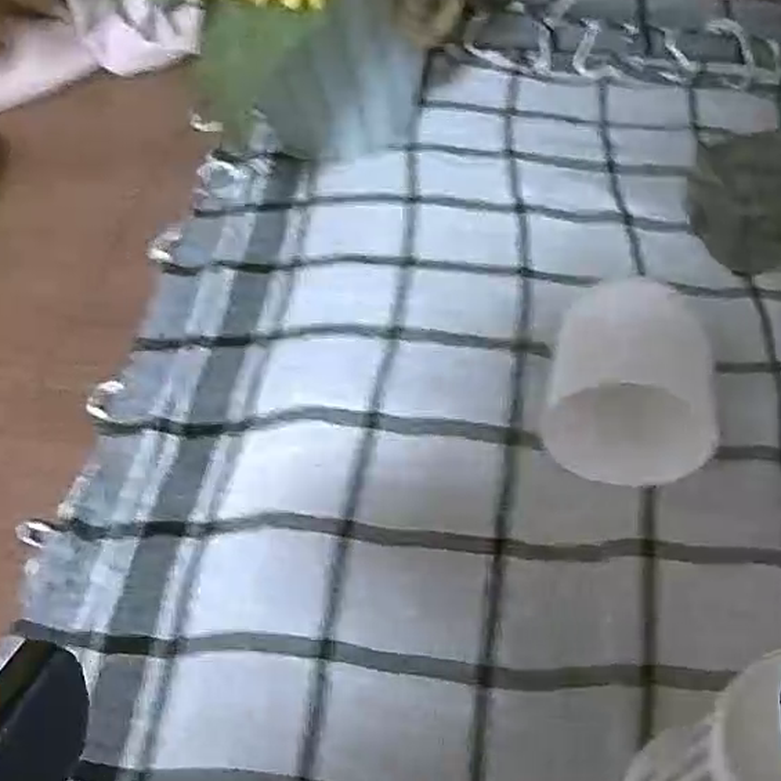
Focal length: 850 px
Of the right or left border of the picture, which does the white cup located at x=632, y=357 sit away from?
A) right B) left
B

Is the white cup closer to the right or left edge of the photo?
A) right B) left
A

